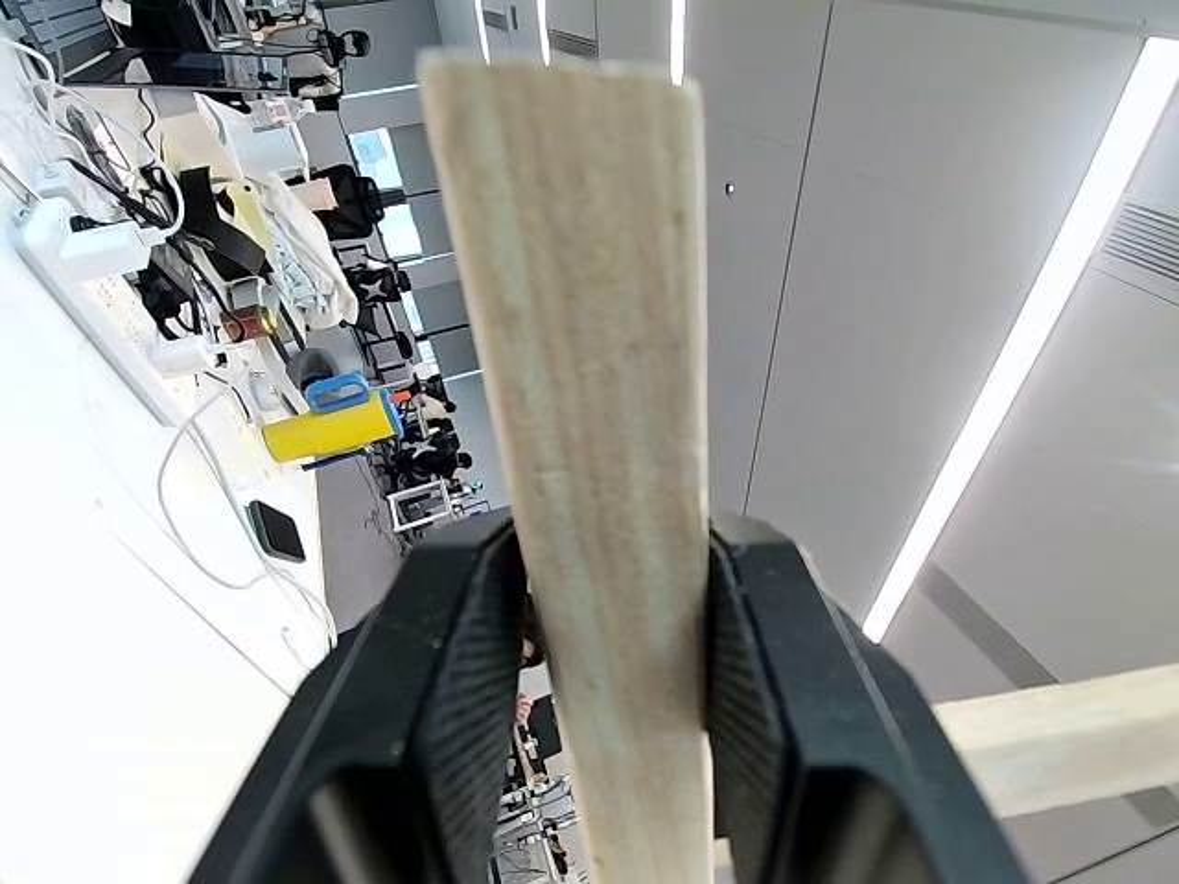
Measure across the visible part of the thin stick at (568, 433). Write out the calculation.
True size: about 10.0 cm
Edge pixels: (559, 67), (578, 798)
Size in the image = sqrt((578 - 559)^2 + (798 - 67)^2) = 731 px
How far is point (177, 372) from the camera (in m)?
0.59
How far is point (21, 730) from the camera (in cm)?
31.1
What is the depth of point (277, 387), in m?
1.05
